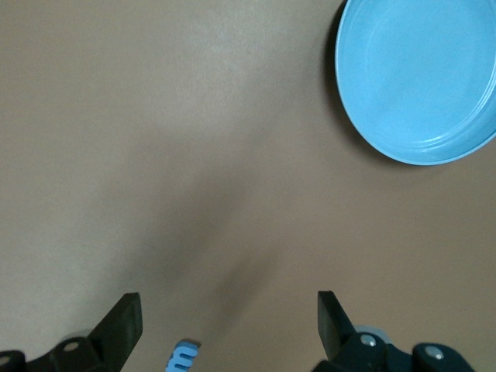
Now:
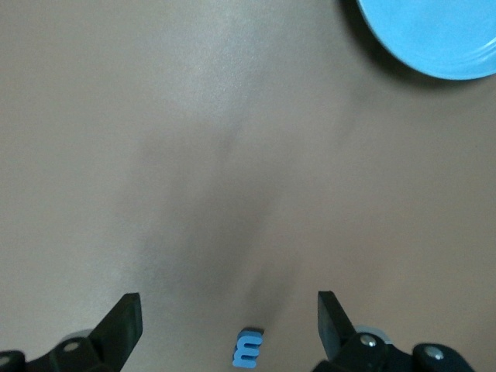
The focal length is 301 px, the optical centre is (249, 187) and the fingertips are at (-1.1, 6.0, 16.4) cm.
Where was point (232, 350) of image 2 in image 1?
[168, 357]
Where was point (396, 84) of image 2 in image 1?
[357, 153]
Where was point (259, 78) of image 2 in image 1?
[242, 123]
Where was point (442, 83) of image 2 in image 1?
[393, 160]
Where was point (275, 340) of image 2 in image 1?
[213, 353]
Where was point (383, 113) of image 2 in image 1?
[343, 174]
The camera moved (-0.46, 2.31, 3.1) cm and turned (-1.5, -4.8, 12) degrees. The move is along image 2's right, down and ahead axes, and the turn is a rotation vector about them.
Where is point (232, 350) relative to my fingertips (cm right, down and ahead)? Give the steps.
Same point in image 1: (168, 357)
Lens distortion: small
Corrected for the turn = (168, 357) rotated by (1.5, 4.8, -12) degrees = (230, 355)
Shift in y = 355 - 350 = 5 px, too small to triangulate
Estimated depth ~ 30.1 cm
Right of the camera ~ -1.7 cm
Down from the camera ~ 16.5 cm
From the fingertips = (right, down, depth) - fingertips = (-1.7, 16.5, 30.1) - (-1.1, 6.0, 16.4) = (-0.6, 10.5, 13.7) cm
Between the fingers? no
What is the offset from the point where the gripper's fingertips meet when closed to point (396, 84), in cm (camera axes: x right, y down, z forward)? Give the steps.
Same point in image 1: (357, 153)
Lens distortion: small
Corrected for the turn = (357, 153) rotated by (1.5, 4.8, -12) degrees = (376, 119)
Shift in y = 119 - 84 = 35 px
Pixels from centre = 119 - 187 = -68 px
Depth = (focal length * move down - pixels from centre * move ahead) / shift = (301 * 2.31 - (-68) * 3.1) / 35 = (695.31 - (-210.8)) / 35 = 906.11 / 35 = 25.9 cm
Right of the camera ~ 12.8 cm
Down from the camera ~ -8.9 cm
From the fingertips = (right, down, depth) - fingertips = (12.8, -8.9, 25.9) - (-1.1, 6.0, 16.4) = (13.9, -14.9, 9.5) cm
Between the fingers? no
